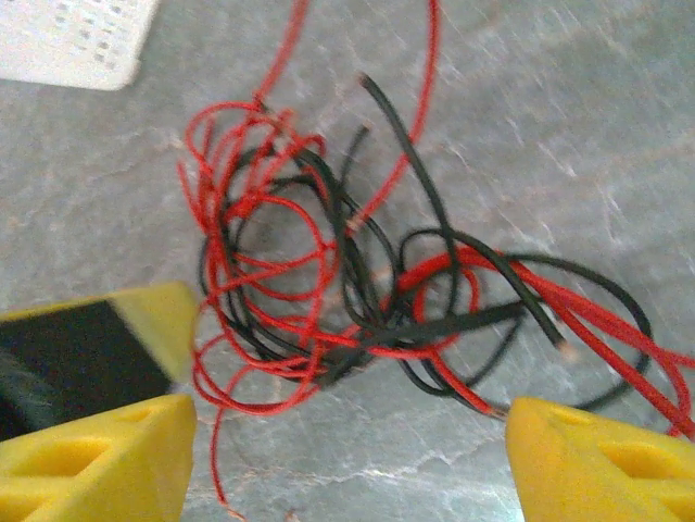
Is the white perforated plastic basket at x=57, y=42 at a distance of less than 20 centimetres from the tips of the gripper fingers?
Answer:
nope
